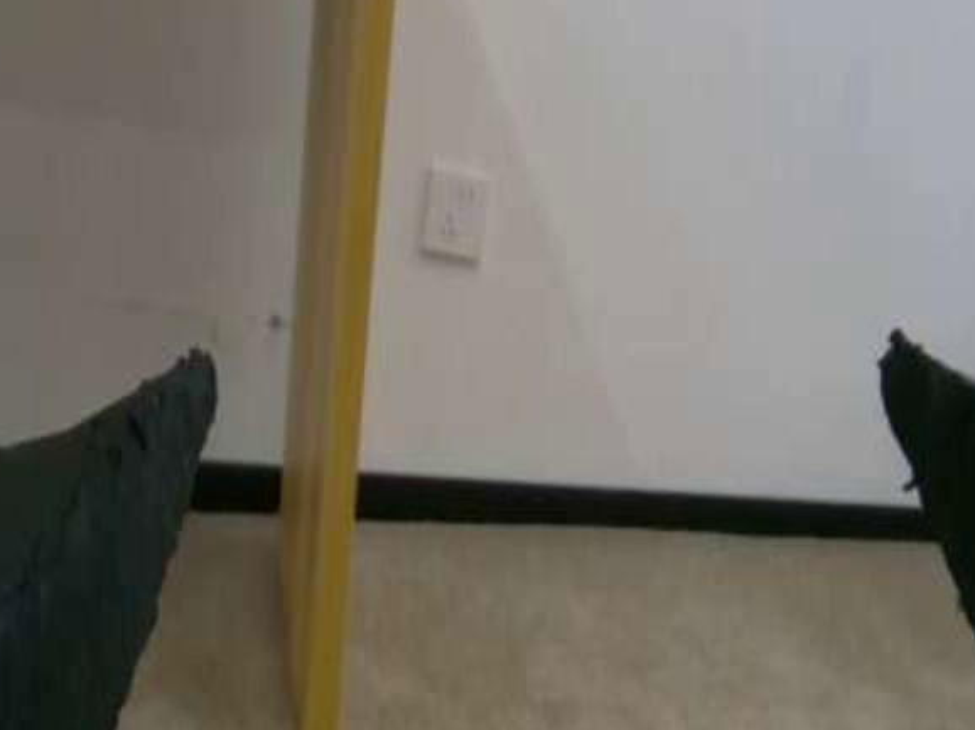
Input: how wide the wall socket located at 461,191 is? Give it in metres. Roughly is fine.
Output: Looks like 0.09 m.
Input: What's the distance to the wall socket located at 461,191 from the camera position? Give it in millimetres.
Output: I'd say 1115 mm.
